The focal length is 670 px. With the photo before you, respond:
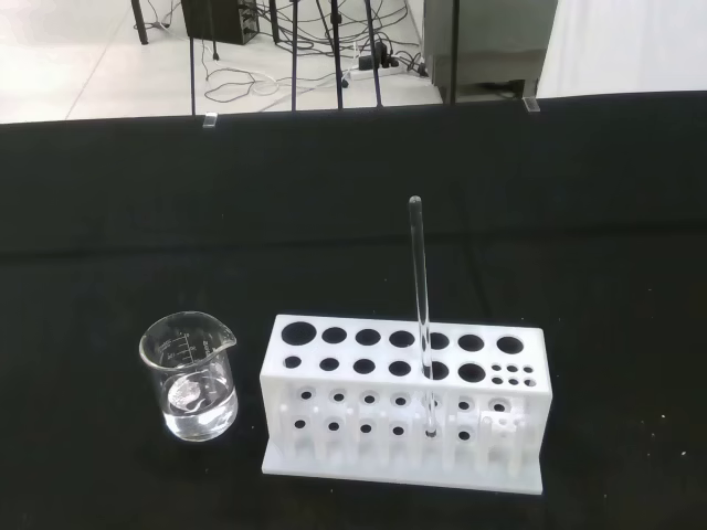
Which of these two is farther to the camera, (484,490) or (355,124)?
(355,124)

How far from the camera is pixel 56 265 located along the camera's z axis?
78.3cm

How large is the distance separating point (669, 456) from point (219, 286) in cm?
47.1

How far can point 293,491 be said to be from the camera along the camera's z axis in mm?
554

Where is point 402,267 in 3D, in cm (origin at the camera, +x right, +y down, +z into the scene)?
(5.2, 0.2, 76.3)

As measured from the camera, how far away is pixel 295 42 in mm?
2397

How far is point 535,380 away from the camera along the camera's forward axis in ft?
1.72

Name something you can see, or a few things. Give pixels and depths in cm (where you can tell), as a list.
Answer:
- rod (419, 309)
- rack (404, 411): 52.8 cm

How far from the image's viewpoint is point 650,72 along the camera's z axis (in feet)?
4.52

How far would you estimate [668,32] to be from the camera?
51.45 inches

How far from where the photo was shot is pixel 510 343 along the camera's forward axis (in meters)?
0.56

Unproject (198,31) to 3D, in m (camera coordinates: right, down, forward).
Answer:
(-0.711, -1.057, 3.053)

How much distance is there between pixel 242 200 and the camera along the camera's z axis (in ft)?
2.87

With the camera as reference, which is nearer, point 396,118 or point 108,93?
point 396,118

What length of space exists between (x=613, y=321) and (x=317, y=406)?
0.33 m

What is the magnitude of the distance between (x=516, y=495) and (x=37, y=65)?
120.66 inches

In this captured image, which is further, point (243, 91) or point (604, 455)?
point (243, 91)

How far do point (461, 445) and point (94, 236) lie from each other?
51.8cm
